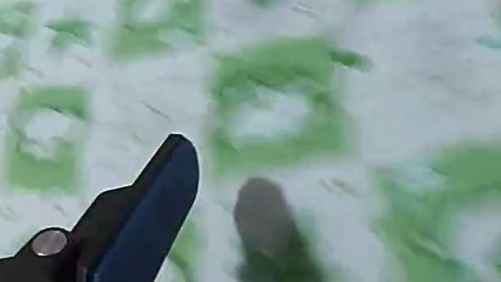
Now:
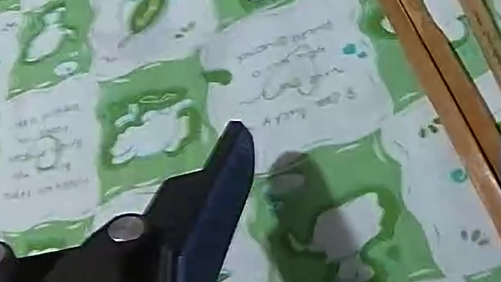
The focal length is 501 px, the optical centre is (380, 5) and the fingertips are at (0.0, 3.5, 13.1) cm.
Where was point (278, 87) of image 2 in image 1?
[414, 75]
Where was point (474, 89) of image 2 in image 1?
out of view
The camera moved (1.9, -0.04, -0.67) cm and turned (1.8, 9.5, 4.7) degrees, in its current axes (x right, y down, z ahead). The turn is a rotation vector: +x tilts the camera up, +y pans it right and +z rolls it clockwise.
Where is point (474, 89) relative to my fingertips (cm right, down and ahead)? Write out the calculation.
Match in image 1: out of view, so can't triangulate
Estimated depth ≈ 13.9 cm
Right of the camera = (x − centre x) × depth ÷ focal length = (474 − 380) × 13.9 ÷ 501 = 2.6 cm
Down from the camera = (y − centre y) × depth ÷ focal length = (89 − 5) × 13.9 ÷ 501 = 2.3 cm
From the fingertips = (right, down, depth) − fingertips = (2.6, 2.3, 13.9) − (0.0, 3.5, 13.1) = (2.6, -1.2, 0.8) cm
Is that point where the fingertips would close? maybe
